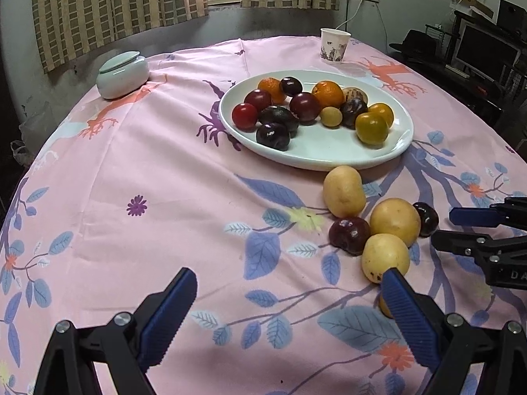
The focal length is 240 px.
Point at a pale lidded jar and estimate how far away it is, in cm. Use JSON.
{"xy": [122, 75], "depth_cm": 38.0}
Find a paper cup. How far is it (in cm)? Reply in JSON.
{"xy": [334, 44], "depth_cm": 45.8}
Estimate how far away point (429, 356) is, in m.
0.060
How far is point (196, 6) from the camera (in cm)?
75.1
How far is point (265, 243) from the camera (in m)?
0.193
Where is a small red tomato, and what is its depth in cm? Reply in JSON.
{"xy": [244, 115], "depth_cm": 26.5}
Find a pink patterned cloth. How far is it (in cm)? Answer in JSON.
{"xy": [131, 173], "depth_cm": 24.5}
